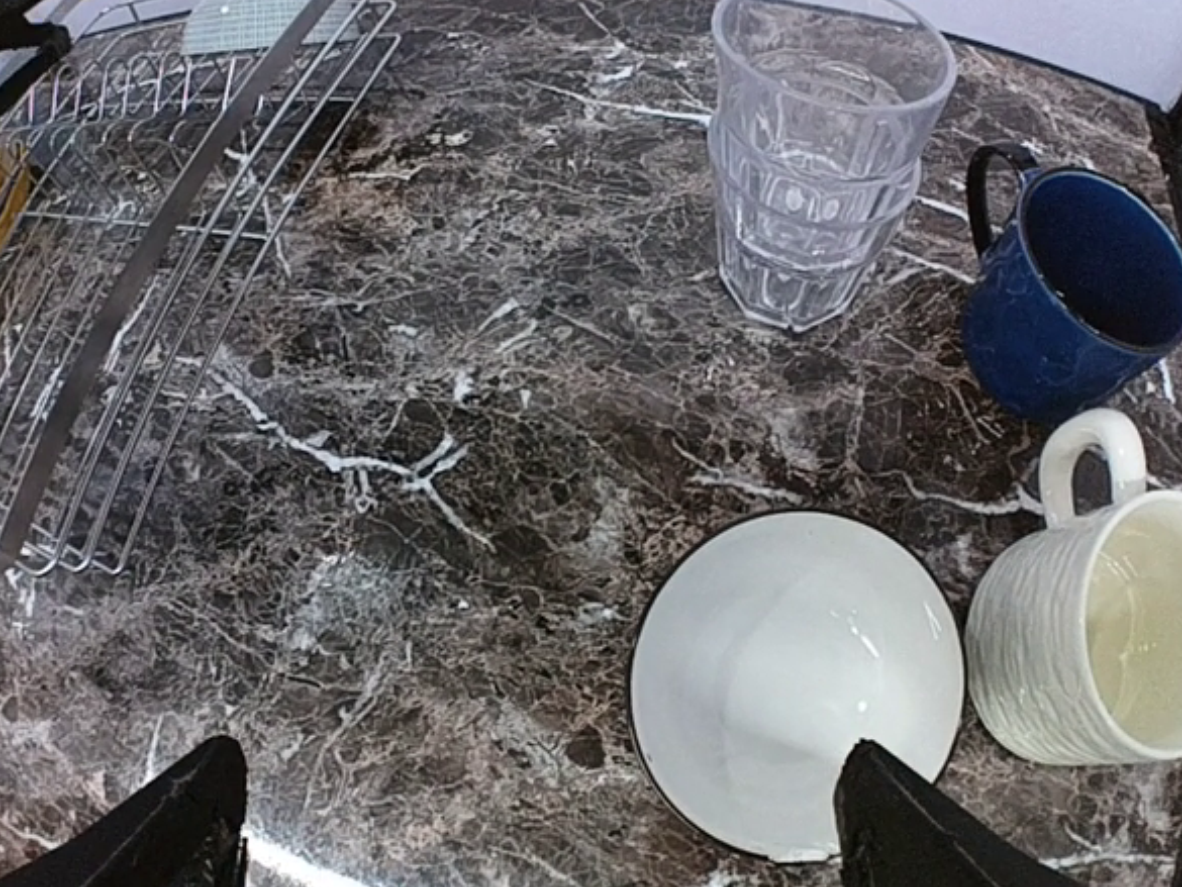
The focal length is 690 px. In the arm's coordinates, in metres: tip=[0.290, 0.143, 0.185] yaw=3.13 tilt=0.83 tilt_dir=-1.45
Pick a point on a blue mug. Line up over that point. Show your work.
Blue mug: pixel (1081, 298)
Spot straight below the gripper: (611, 735)
Offset right in the image ≈ 0.238 m
Offset up in the image ≈ 0.170 m
Image right, in the arm's axes = (cos(yaw), sin(yaw)) = (cos(3.13), sin(3.13)) = (-1.000, 0.012)
Image up, in the arm's axes = (-sin(yaw), cos(yaw)) = (-0.012, -1.000)
Move = offset right × image right + offset up × image up = 0.238 × (-1.000, 0.012) + 0.170 × (-0.012, -1.000) = (-0.240, -0.167) m
New position = tip + move = (0.290, 0.143) + (-0.240, -0.167) = (0.050, -0.024) m
Length of the move = √((-0.240)² + (-0.167)²) = 0.292 m
Lined up before moving (within 0.02 m)? 0.292 ≥ 0.02, so no
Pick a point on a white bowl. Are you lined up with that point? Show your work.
White bowl: pixel (799, 639)
Spot straight below the gripper: (611, 735)
Offset right in the image ≈ 0.063 m
Offset up in the image ≈ 0.030 m
Image right, in the arm's axes = (cos(yaw), sin(yaw)) = (cos(3.13), sin(3.13)) = (-1.000, 0.012)
Image up, in the arm's axes = (-sin(yaw), cos(yaw)) = (-0.012, -1.000)
Move = offset right × image right + offset up × image up = 0.063 × (-1.000, 0.012) + 0.030 × (-0.012, -1.000) = (-0.063, -0.029) m
New position = tip + move = (0.290, 0.143) + (-0.063, -0.029) = (0.227, 0.114) m
Length of the move = √((-0.063)² + (-0.029)²) = 0.069 m
Lined up (within 0.02 m)? 0.069 ≥ 0.02, so no
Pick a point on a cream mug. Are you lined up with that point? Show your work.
Cream mug: pixel (1051, 651)
Spot straight below the gripper: (611, 735)
Offset right in the image ≈ 0.150 m
Offset up in the image ≈ 0.014 m
Image right, in the arm's axes = (cos(yaw), sin(yaw)) = (cos(3.13), sin(3.13)) = (-1.000, 0.012)
Image up, in the arm's axes = (-sin(yaw), cos(yaw)) = (-0.012, -1.000)
Move = offset right × image right + offset up × image up = 0.150 × (-1.000, 0.012) + 0.014 × (-0.012, -1.000) = (-0.150, -0.012) m
New position = tip + move = (0.290, 0.143) + (-0.150, -0.012) = (0.140, 0.131) m
Length of the move = √((-0.150)² + (-0.012)²) = 0.150 m
Lined up (within 0.02 m)? 0.150 ≥ 0.02, so no
